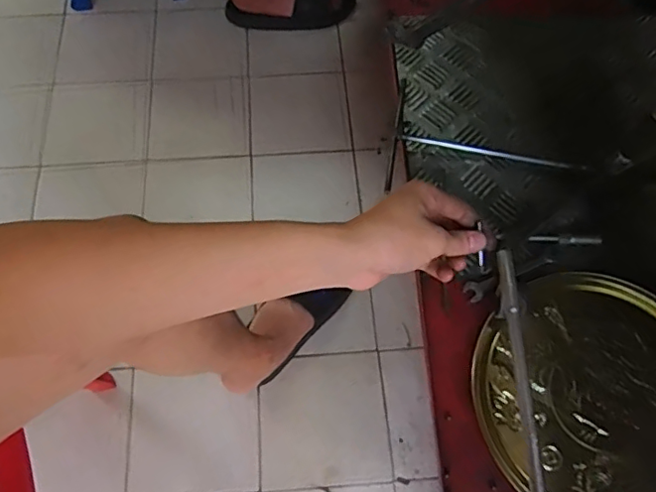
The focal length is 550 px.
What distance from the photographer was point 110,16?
1.214 metres

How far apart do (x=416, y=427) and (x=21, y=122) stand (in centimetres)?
93.2

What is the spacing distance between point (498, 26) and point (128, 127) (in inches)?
27.76

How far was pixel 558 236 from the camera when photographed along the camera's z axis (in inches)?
25.31

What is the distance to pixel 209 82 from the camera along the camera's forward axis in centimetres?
114.0

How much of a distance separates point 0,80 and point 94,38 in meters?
0.210

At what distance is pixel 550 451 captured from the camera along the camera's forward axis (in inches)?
21.40

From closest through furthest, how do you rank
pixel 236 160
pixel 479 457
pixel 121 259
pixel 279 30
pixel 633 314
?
pixel 121 259
pixel 479 457
pixel 633 314
pixel 236 160
pixel 279 30

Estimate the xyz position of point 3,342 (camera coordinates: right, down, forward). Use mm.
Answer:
(-197, 59, 334)

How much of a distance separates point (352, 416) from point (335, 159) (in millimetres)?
483

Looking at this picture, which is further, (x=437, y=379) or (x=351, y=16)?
(x=351, y=16)

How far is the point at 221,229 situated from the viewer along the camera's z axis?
37.0cm

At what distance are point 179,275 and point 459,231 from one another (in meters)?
0.217

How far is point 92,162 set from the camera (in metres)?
1.047

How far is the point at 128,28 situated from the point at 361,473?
3.346 feet

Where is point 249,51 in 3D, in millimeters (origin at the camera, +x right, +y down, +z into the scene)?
(-167, -415, 1176)

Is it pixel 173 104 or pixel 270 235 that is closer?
pixel 270 235

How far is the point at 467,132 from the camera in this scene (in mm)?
710

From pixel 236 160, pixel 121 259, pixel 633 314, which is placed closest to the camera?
pixel 121 259

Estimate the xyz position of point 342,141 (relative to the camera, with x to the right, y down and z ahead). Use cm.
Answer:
(2.9, -20.6, 109.0)

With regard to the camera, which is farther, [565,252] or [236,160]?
[236,160]

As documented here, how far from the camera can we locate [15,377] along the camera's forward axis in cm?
37.1

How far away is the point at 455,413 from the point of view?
0.569 meters
